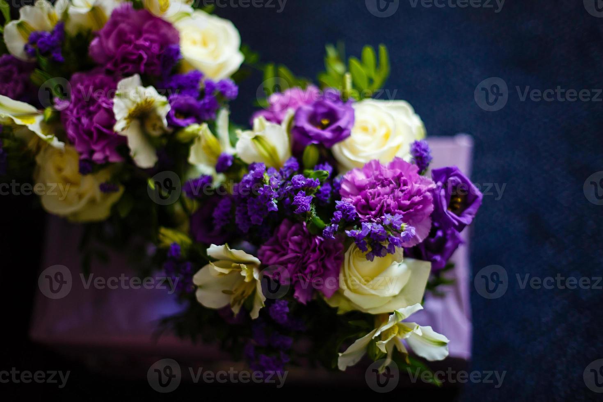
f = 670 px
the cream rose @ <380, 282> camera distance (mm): 427
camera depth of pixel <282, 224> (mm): 440
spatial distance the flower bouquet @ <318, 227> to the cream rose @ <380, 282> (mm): 53
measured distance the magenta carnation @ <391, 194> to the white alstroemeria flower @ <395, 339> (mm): 96
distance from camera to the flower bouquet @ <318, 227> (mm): 427
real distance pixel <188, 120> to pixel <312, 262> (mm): 139
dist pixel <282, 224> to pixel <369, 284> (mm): 69
